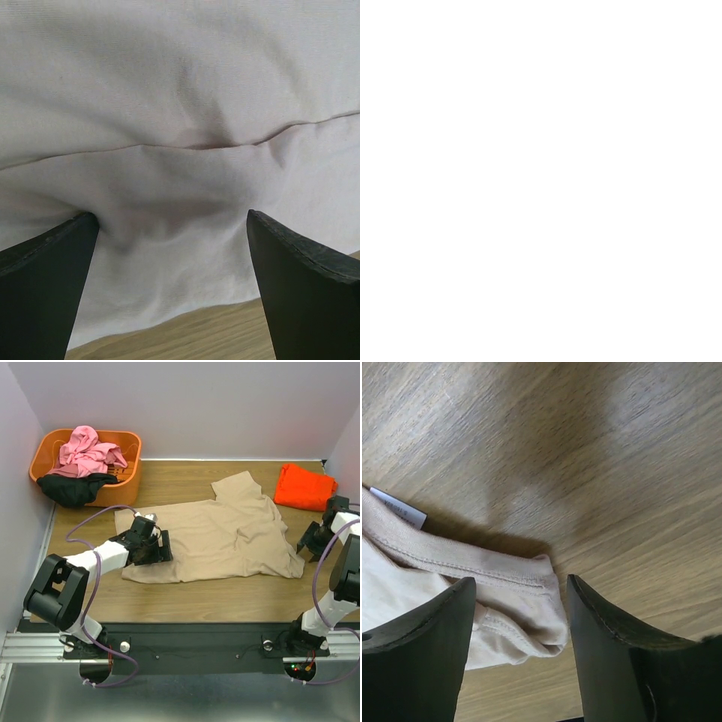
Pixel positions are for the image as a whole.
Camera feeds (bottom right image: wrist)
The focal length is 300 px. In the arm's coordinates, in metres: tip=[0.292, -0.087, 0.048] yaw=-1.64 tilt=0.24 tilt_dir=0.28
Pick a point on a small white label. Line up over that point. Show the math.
Small white label: at (397, 508)
Where the gripper would land: (524, 559)
Gap right in the picture ~ -0.066 m
Gap up in the picture ~ 0.028 m
Picture right, in the arm's axes = (cos(yaw), sin(yaw)) = (cos(-1.64), sin(-1.64)) = (-0.069, -0.998)
Picture up, in the arm's axes = (-sin(yaw), cos(yaw)) = (0.998, -0.069)
Move = gap right * picture right + gap up * picture up = -0.066 * (-0.069, -0.998) + 0.028 * (0.998, -0.069) = (0.032, 0.064) m
New position = tip + move = (0.292, -0.087) + (0.032, 0.064) = (0.324, -0.023) m
Length of the move = sqrt(0.032**2 + 0.064**2) = 0.072 m
Already lined up (within 0.02 m)? 0.072 >= 0.02, so no
